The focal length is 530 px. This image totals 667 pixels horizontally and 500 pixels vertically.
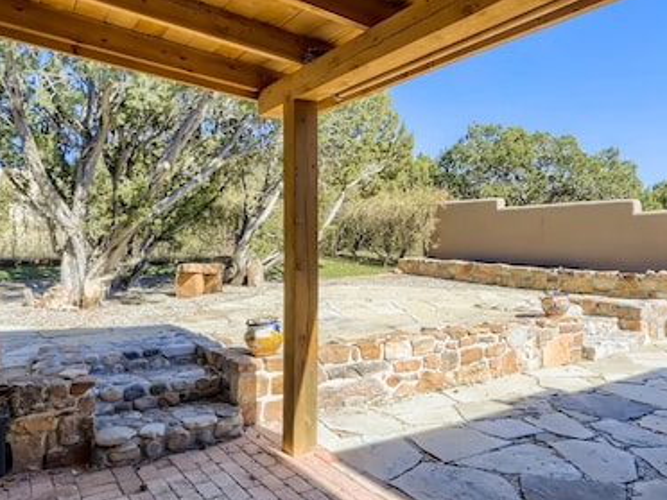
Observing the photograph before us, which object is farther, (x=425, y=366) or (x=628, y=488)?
(x=425, y=366)

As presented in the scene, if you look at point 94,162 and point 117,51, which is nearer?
point 117,51

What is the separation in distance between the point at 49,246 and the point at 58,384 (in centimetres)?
1003

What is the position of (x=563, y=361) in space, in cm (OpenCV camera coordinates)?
(274, 131, 616)

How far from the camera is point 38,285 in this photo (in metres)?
9.36

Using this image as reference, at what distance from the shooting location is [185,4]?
283cm

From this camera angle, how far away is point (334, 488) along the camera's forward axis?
127 inches

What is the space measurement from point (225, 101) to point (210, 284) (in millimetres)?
2977

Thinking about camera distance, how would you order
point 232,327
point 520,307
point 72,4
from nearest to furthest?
point 72,4 < point 232,327 < point 520,307

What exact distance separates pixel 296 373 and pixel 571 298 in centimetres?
599

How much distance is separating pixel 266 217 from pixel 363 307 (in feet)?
11.3

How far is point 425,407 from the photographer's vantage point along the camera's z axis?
4697 mm

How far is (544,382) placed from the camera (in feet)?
17.9

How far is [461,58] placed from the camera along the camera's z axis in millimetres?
2662

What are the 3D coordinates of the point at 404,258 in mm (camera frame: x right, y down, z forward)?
(1734, 209, 12738)

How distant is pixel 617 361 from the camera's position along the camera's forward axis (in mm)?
6282

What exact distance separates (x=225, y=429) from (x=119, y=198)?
5.29m

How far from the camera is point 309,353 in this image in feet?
12.0

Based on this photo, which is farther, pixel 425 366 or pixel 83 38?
pixel 425 366

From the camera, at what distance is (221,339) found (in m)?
5.18

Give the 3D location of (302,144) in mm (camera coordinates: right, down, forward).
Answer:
(-197, -697, 3504)

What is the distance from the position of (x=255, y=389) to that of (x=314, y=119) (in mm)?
2144

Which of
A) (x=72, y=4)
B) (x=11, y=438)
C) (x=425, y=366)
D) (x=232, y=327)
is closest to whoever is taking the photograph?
(x=72, y=4)
